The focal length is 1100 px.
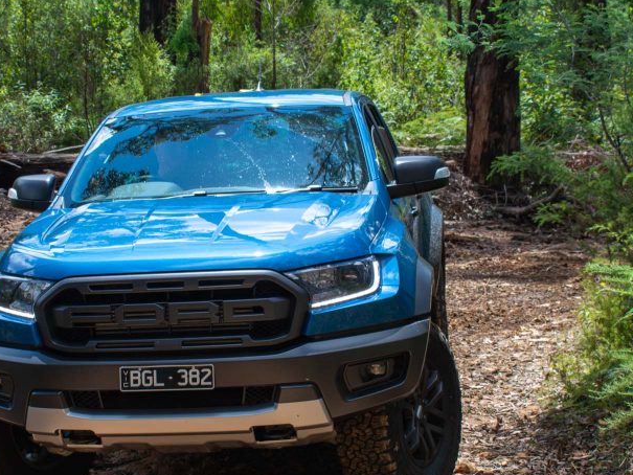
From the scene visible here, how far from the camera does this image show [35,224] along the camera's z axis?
539 centimetres

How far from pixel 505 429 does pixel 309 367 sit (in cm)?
225

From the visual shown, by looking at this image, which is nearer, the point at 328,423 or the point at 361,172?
the point at 328,423

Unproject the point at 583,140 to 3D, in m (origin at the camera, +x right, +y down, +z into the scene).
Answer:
(2.01, -0.73, 8.47)

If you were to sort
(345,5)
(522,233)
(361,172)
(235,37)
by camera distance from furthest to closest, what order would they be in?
(345,5) > (235,37) > (522,233) > (361,172)

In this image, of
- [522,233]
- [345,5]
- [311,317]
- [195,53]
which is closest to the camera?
[311,317]

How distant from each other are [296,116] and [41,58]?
48.0 feet

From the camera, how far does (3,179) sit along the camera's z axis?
49.6 ft

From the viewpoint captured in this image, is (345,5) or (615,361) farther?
(345,5)

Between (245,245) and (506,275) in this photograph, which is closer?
(245,245)

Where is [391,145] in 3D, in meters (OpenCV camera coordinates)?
(0.48, -0.58, 7.07)

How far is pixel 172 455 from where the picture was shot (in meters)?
6.45

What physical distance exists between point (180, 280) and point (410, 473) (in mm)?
1395

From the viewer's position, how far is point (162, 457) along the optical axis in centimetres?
645

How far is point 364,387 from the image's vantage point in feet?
15.1

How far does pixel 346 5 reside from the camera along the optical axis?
136ft

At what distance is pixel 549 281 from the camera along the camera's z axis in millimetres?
10812

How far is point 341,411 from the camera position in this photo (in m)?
4.53

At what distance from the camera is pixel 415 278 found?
4.92 m

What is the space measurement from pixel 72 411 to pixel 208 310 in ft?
2.40

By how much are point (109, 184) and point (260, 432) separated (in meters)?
1.92

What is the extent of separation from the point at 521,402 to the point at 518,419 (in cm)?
36

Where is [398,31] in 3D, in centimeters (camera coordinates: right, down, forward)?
(215, -543, 2940)
